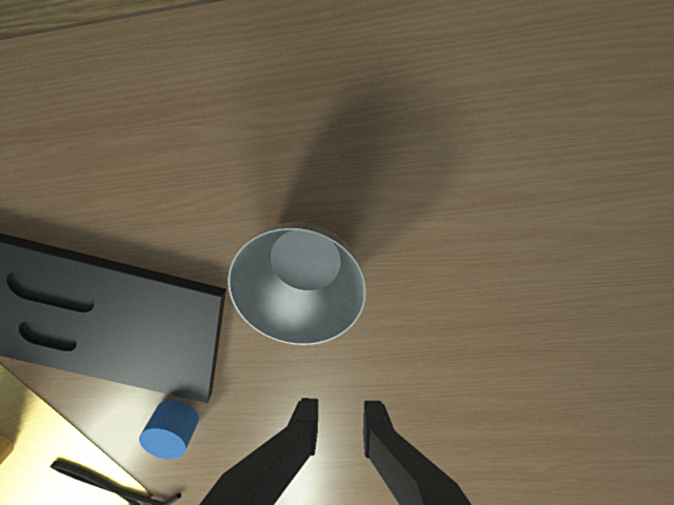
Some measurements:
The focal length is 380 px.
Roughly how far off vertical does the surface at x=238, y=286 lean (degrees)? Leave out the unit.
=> 12
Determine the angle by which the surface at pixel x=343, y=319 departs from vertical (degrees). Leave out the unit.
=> 13
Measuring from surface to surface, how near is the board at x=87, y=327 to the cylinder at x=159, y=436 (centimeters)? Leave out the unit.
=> 1.8
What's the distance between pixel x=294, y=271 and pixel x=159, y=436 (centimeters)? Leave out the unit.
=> 18.6
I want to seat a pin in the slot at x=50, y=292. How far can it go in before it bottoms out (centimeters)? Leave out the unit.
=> 0.4
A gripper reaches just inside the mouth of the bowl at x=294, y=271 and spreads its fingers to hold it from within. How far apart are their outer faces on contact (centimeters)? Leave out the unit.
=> 7.9
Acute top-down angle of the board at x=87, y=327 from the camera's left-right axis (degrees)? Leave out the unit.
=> 14
